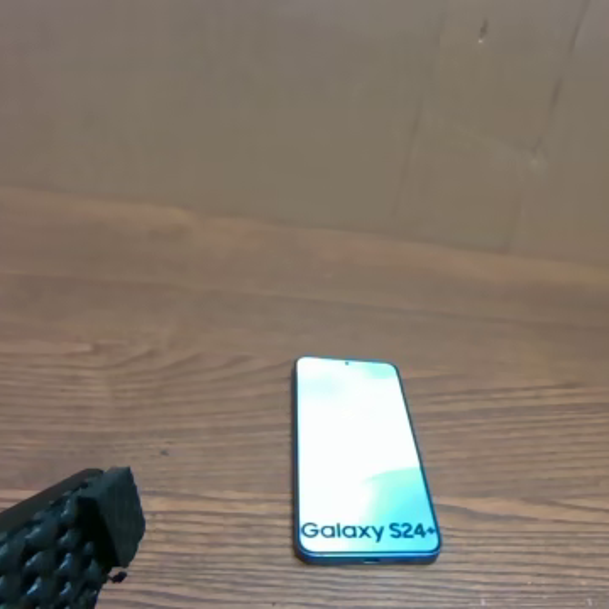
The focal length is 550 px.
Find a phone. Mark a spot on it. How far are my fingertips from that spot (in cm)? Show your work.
Where the fingertips would meet: at (381, 500), depth ≈ 9.5 cm
Phone: at (364, 518), depth ≈ 28.3 cm
Ahead = object depth - fingertip depth = 28.3 - 9.5 = 18.8 cm
Right of the fingertips ≈ -1.1 cm
Down from the fingertips ≈ 7.6 cm
Straight-line distance = sqrt(ahead^2 + right^2 + down^2) = sqrt(18.8^2 + (-1.1)^2 + 7.6^2) = 20.3 cm
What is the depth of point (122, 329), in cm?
38.7
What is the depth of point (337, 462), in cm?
31.2
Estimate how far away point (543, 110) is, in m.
0.597
